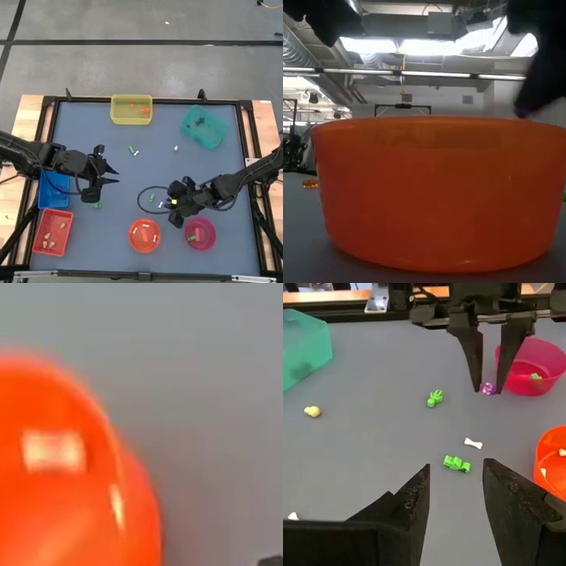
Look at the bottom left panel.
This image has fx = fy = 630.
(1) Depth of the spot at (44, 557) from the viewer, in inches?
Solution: approx. 9.5 inches
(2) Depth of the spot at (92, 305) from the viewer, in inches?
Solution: approx. 11.0 inches
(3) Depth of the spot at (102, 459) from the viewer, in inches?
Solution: approx. 9.4 inches
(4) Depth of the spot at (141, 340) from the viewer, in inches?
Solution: approx. 10.2 inches
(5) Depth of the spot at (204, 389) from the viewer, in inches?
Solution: approx. 9.4 inches
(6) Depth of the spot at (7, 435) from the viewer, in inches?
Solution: approx. 10.0 inches
